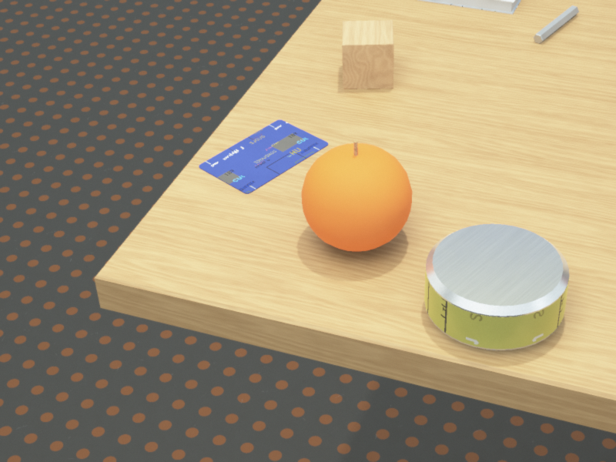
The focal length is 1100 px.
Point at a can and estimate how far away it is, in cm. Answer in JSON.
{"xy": [496, 286], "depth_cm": 63.8}
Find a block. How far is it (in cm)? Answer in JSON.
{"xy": [367, 55], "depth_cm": 87.0}
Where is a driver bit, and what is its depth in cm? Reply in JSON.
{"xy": [556, 25], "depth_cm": 94.7}
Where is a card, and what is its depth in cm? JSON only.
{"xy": [262, 156], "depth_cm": 81.6}
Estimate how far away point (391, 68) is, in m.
0.877
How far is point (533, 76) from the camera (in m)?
0.894
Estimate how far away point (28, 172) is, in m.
2.501
